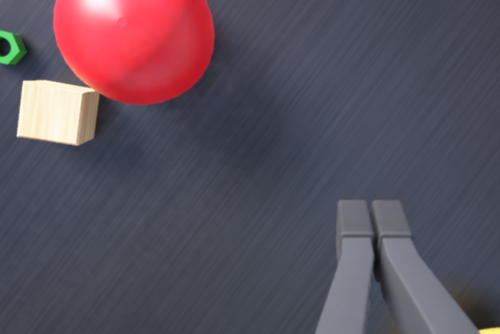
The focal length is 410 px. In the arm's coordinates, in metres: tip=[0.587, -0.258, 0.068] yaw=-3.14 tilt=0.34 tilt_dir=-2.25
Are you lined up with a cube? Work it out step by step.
Cube: at (58, 112)
Going straight down, the gripper lands at: (304, 158)
Error right in the picture ≈ -0.105 m
Error up in the picture ≈ 0.027 m
Picture right, in the arm's axes = (cos(yaw), sin(yaw)) = (cos(-3.14), sin(-3.14)) = (-1.000, -0.002)
Picture up, in the arm's axes = (-sin(yaw), cos(yaw)) = (0.002, -1.000)
Move = error right · picture right + error up · picture up = -0.105 · (-1.000, -0.002) + 0.027 · (0.002, -1.000) = (0.105, -0.027) m
Target = tip + move = (0.587, -0.258) + (0.105, -0.027) = (0.692, -0.285) m
Distance to move = √(0.105² + (-0.027)²) = 0.108 m
Lined up (within 0.02 m)? 0.108 ≥ 0.02, so no
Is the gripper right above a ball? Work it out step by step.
Ball: at (134, 28)
Going straight down, the gripper lands at: (304, 158)
Error right in the picture ≈ -0.068 m
Error up in the picture ≈ 0.057 m
Picture right, in the arm's axes = (cos(yaw), sin(yaw)) = (cos(-3.14), sin(-3.14)) = (-1.000, -0.002)
Picture up, in the arm's axes = (-sin(yaw), cos(yaw)) = (0.002, -1.000)
Move = error right · picture right + error up · picture up = -0.068 · (-1.000, -0.002) + 0.057 · (0.002, -1.000) = (0.068, -0.057) m
Target = tip + move = (0.587, -0.258) + (0.068, -0.057) = (0.655, -0.315) m
Distance to move = √(0.068² + (-0.057)²) = 0.089 m
Lined up (within 0.02 m)? 0.089 ≥ 0.02, so no
